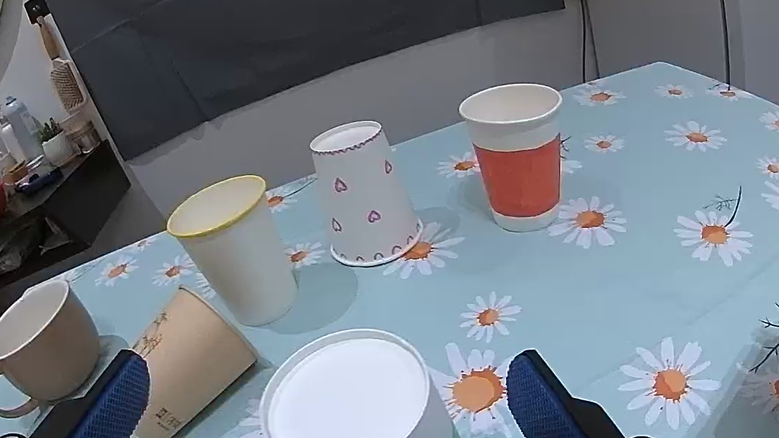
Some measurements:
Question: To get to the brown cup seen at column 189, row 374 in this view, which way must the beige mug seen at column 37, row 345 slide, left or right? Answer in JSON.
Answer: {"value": "right"}

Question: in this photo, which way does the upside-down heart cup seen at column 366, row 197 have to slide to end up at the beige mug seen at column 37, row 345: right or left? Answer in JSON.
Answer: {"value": "left"}

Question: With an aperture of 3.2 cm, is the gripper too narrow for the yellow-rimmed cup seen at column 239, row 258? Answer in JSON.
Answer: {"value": true}

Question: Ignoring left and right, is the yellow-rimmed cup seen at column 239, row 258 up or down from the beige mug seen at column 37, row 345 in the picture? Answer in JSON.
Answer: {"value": "up"}

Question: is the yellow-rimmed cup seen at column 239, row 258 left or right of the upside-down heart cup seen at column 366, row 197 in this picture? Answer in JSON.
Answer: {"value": "left"}

